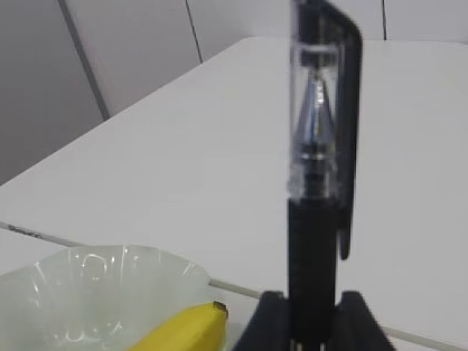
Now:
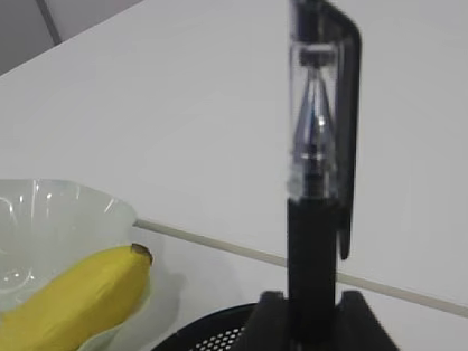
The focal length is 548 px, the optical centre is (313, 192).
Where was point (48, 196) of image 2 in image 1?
[135, 258]
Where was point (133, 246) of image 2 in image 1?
[215, 303]
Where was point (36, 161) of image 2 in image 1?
[108, 224]
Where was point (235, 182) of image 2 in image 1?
[280, 243]
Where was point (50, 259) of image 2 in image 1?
[135, 311]
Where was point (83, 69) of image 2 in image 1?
[140, 139]
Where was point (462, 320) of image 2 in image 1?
out of view
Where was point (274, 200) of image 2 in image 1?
hidden
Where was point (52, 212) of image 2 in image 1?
[137, 272]
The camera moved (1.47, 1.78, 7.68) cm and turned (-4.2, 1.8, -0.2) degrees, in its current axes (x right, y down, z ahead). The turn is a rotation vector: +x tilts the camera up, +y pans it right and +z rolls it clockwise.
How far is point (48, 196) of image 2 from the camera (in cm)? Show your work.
In image 1: (135, 258)
Lens distortion: small
With the camera's turn undone = (135, 258) rotated by (4.2, -1.8, 0.2) degrees = (117, 217)
Disparity in x = 117 - 48 = 69 px
Pixels from centre = 117 - 313 = -196 px
Depth = (focal length · move right - pixels from centre · move ahead) / disparity = (548 · 1.47 - (-196) · 7.68) / 69 = (805.56 - (-1505.28)) / 69 = 2310.84 / 69 = 33.5 cm
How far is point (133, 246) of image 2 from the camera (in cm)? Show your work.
In image 1: (215, 303)
Lens distortion: small
With the camera's turn undone = (215, 303) rotated by (4.2, -1.8, 0.2) degrees = (198, 262)
Disparity in x = 198 - 133 = 65 px
Pixels from centre = 198 - 313 = -115 px
Depth = (focal length · move right - pixels from centre · move ahead) / disparity = (548 · 1.47 - (-115) · 7.68) / 65 = (805.56 - (-883.2)) / 65 = 1688.76 / 65 = 26.0 cm
